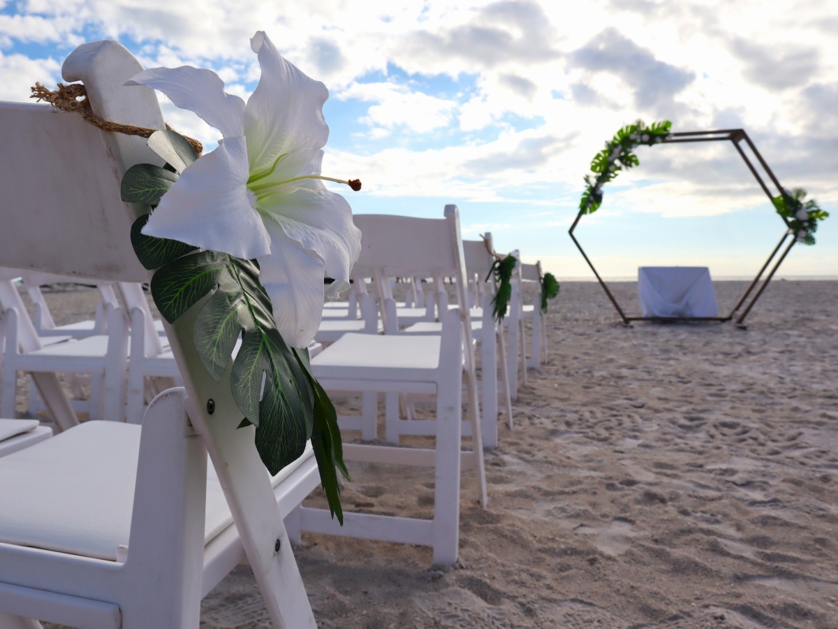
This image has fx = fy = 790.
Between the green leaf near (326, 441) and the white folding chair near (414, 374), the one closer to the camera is the green leaf.
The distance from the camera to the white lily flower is 61.8 cm.
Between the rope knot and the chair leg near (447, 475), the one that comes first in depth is the rope knot.
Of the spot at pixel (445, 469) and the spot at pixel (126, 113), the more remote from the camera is the spot at pixel (445, 469).
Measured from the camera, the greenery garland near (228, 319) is 56.8 cm away.
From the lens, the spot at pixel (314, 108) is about 63.5 cm away.
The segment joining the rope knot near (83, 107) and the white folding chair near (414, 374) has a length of 105.9 cm.
